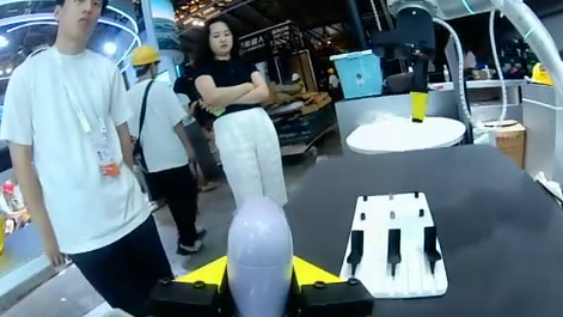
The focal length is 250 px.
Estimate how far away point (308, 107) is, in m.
3.552
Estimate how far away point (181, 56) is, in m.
3.376
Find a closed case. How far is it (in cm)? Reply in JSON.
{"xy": [259, 260], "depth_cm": 8.4}
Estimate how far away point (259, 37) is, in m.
6.130
